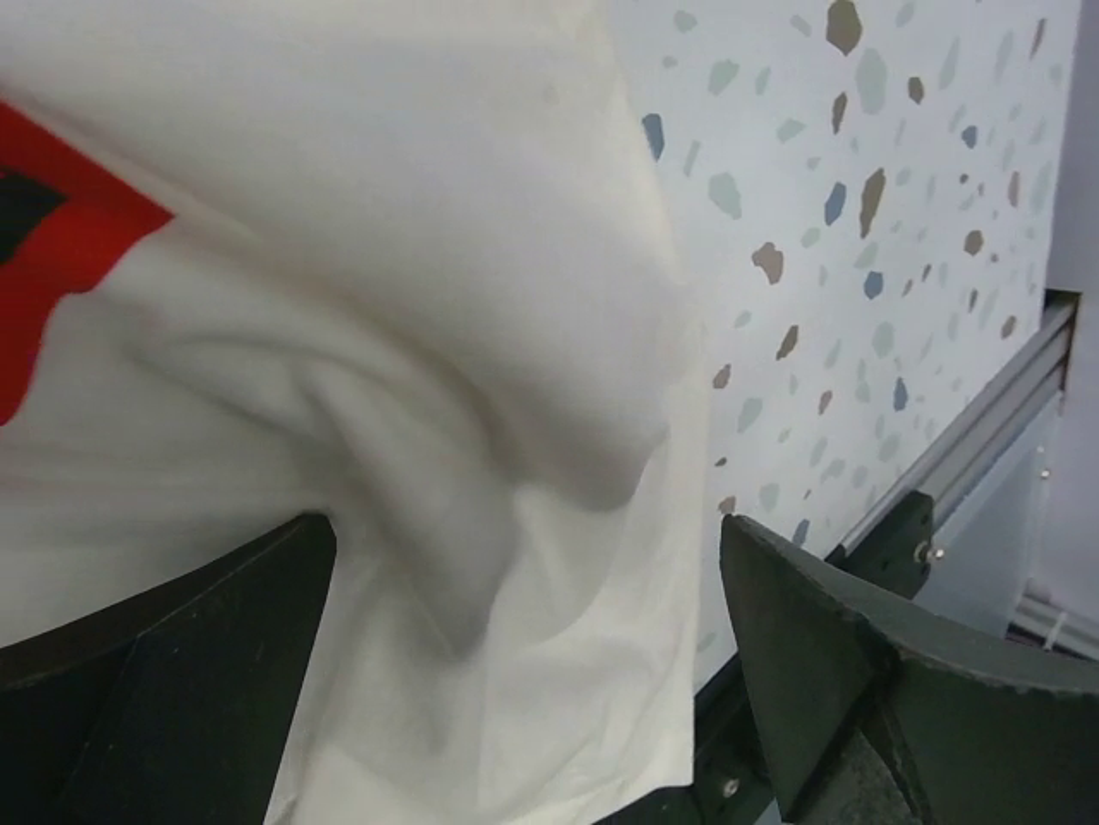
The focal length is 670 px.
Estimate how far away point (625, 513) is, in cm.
21.1
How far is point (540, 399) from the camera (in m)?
0.17
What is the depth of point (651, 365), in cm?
19.8
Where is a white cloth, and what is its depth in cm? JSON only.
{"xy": [431, 258], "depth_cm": 14.0}
